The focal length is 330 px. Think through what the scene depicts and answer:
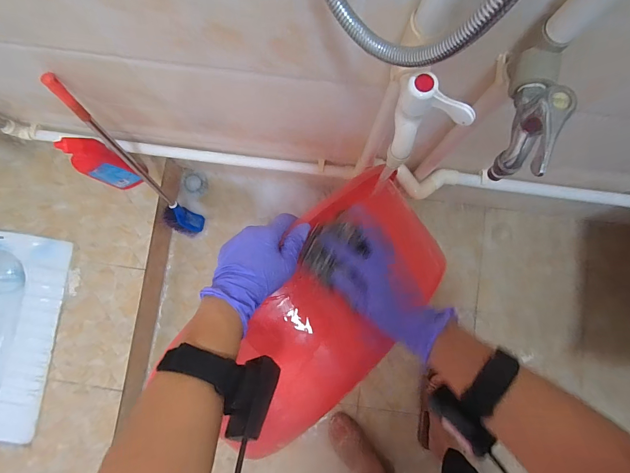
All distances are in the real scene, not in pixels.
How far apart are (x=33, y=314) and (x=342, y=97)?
0.883 metres

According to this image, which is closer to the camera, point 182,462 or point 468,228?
point 182,462

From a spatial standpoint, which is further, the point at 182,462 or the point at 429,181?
the point at 429,181

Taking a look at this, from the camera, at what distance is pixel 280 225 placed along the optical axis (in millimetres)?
377

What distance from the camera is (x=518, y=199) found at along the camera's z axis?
35.80 inches

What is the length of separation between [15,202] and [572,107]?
1124mm

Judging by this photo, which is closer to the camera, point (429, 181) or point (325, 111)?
point (325, 111)

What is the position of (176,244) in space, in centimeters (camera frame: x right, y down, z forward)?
(-38.9, 2.4, 93.0)

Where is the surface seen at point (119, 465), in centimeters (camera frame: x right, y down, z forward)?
(-12.7, 14.8, 21.4)

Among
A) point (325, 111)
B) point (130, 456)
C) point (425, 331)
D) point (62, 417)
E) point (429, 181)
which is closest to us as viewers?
point (130, 456)

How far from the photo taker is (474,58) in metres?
0.391

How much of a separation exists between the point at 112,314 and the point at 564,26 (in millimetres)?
958

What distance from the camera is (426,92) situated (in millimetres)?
257

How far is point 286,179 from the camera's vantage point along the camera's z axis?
91.1 cm

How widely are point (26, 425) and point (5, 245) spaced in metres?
0.431

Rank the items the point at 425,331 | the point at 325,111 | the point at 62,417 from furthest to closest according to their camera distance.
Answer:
the point at 62,417 > the point at 325,111 > the point at 425,331

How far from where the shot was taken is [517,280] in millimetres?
936

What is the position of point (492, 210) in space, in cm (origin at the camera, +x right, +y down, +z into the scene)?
(49.3, -7.4, 92.2)

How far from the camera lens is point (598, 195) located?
2.227ft

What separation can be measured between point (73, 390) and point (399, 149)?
933 mm

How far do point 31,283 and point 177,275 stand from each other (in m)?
0.323

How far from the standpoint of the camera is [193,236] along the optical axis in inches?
36.63

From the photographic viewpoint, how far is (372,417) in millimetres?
903
